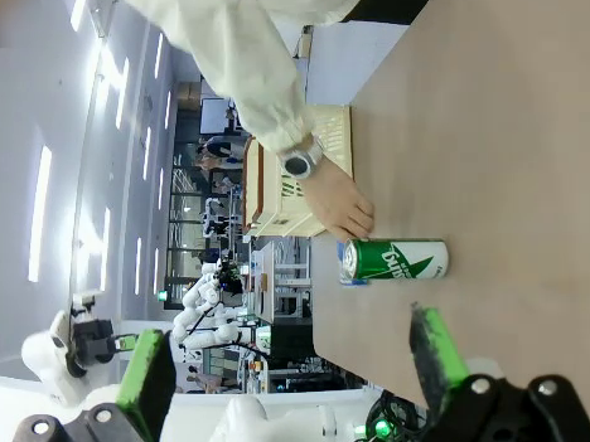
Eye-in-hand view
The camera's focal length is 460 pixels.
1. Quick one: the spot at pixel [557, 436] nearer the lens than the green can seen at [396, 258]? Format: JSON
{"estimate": true}
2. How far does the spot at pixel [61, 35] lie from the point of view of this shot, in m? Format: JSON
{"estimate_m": 2.942}
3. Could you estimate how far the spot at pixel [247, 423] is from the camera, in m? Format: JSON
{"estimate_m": 0.973}
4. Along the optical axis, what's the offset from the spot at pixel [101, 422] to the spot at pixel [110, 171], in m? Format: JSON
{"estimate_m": 4.322}
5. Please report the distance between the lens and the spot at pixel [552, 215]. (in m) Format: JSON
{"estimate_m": 0.385}
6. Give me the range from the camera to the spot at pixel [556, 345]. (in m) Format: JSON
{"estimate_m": 0.368}
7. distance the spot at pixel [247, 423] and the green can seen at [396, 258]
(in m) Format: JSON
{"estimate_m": 0.637}
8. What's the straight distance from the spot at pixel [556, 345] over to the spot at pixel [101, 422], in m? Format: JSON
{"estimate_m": 0.408}
